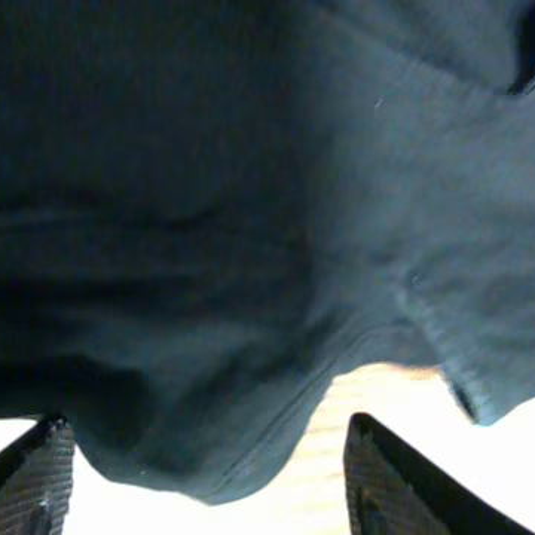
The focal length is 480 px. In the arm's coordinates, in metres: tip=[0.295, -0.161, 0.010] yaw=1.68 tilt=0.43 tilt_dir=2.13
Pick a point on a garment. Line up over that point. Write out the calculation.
Garment: pixel (112, 214)
Where the gripper would land: (166, 395)
Error right in the image ≈ -0.011 m
Error up in the image ≈ 0.041 m
Image right, in the arm's axes = (cos(yaw), sin(yaw)) = (cos(1.68), sin(1.68)) = (-0.109, 0.994)
Image up, in the arm's axes = (-sin(yaw), cos(yaw)) = (-0.994, -0.109)
Move = error right * image right + error up * image up = -0.011 * (-0.109, 0.994) + 0.041 * (-0.994, -0.109) = (-0.040, -0.015) m
Goal = tip + move = (0.295, -0.161) + (-0.040, -0.015) = (0.255, -0.176) m
Length of the move = sqrt((-0.040)^2 + (-0.015)^2) = 0.043 m
Lined up before moving (within 0.02 m)? 0.043 >= 0.02, so no
